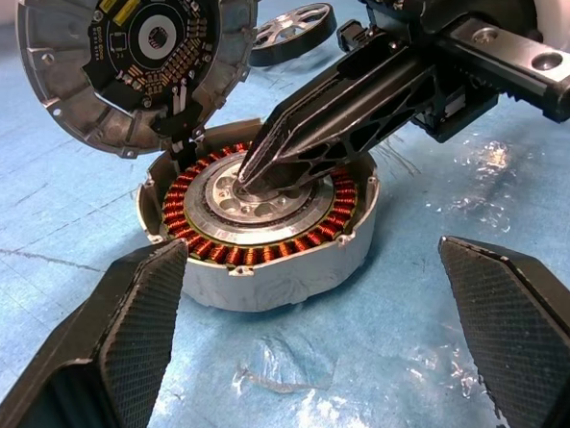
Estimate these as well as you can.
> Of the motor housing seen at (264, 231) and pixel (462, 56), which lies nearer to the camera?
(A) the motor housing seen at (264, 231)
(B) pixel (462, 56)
B
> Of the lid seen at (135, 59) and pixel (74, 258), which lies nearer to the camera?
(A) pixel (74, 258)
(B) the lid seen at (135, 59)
B
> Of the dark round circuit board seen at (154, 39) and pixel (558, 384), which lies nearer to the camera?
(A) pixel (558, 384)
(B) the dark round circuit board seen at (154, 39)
A
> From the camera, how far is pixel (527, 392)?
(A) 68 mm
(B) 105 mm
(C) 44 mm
A
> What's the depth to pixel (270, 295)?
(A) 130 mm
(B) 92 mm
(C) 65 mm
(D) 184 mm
A
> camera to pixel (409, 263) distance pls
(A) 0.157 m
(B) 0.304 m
A
